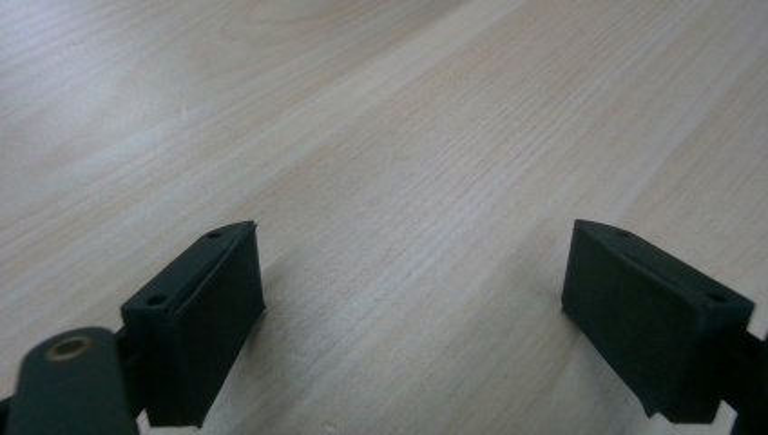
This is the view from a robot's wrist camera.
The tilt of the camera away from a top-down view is 29°.
